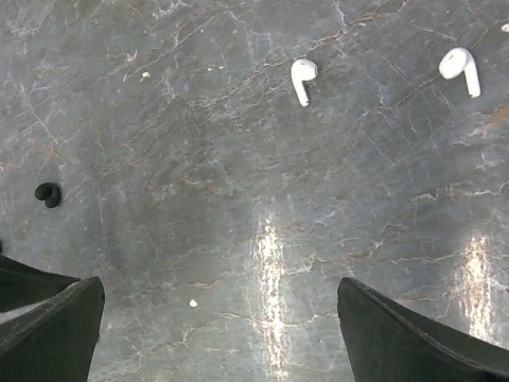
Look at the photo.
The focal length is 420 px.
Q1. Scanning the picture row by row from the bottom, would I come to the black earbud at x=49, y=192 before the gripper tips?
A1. No.

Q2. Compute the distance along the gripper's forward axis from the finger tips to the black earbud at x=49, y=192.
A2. That'd be 8.5 inches.

